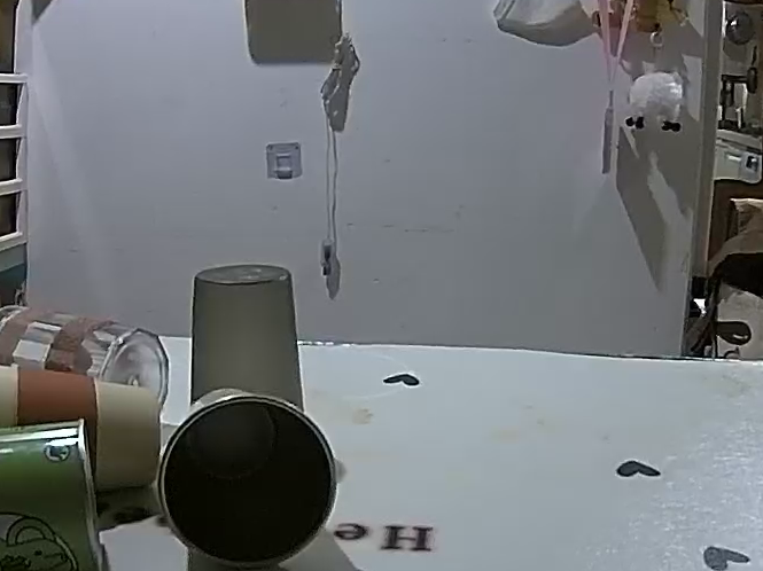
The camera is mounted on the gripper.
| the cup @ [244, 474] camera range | 41.3 cm. |
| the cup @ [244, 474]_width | 8.4 cm. |
